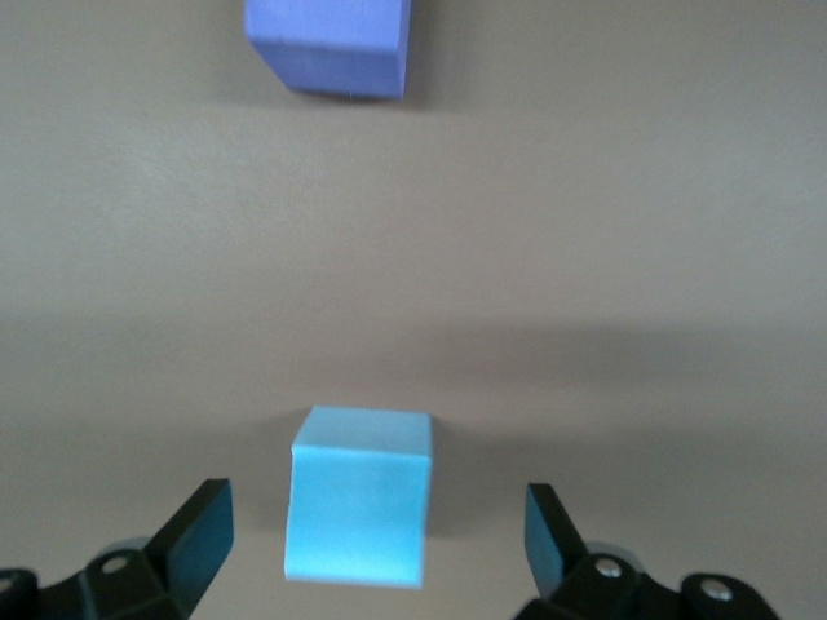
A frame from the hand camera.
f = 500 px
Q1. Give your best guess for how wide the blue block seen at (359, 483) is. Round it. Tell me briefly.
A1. Close to 0.06 metres.

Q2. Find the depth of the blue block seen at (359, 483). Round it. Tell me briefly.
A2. It's about 0.21 metres away.

